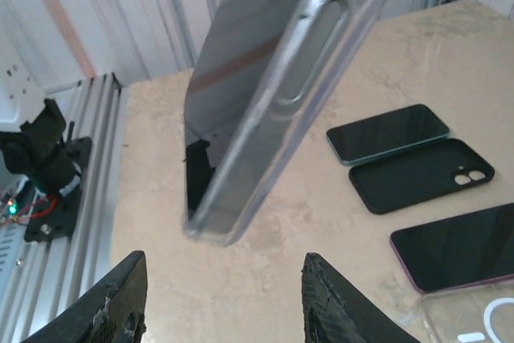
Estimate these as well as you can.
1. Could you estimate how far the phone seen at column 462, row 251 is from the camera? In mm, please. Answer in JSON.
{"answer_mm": 351}
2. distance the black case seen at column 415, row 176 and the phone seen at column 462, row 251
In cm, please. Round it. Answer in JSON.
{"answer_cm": 10}
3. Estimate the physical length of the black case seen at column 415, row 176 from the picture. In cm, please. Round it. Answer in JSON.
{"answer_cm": 15}
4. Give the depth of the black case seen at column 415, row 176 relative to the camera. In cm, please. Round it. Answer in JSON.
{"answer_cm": 43}
